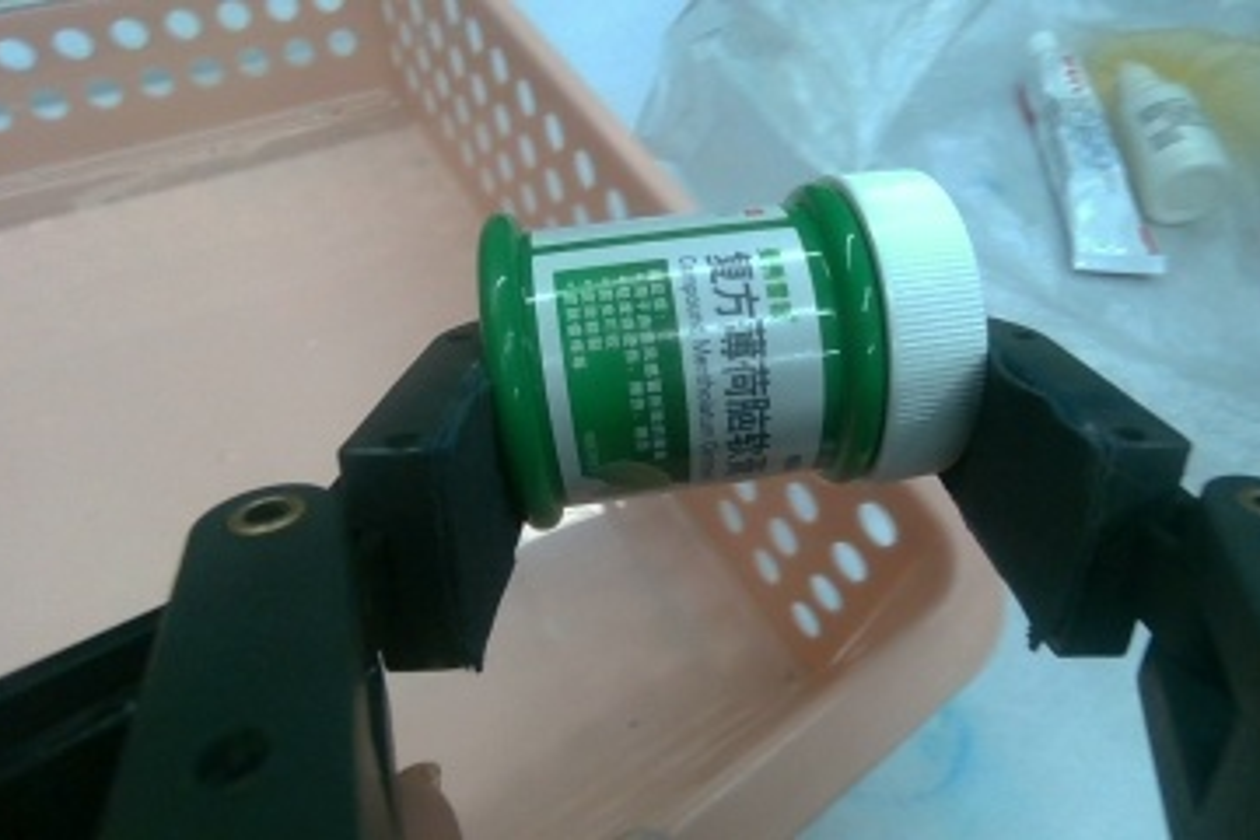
Q: Seen from the camera, which direction should I sweep my arm to get from the white bottle near (1174, 148) over to the small bottle near (743, 344): right or left?
A: left
Q: Relative to the white bottle near (1174, 148), does the small bottle near (743, 344) belong to the background or the foreground of the shot?
A: the foreground
Q: If a curtain were drawn across the photo starting from the left edge, would the white bottle near (1174, 148) be hidden before the centre is?
A: no
Q: If you cropped rows off the top of the photo one at a time, which of the small bottle near (743, 344) or the white bottle near (1174, 148) would disappear first?
A: the white bottle
